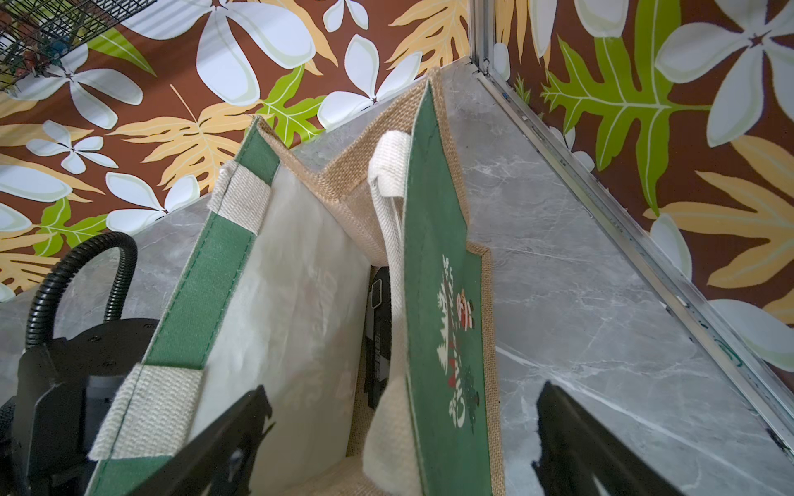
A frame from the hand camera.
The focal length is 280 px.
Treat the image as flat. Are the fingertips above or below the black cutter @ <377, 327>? below
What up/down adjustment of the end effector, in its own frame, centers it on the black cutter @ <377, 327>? down 5.6in
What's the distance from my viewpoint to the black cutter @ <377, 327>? 13.2in
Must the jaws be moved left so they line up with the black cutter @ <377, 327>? yes
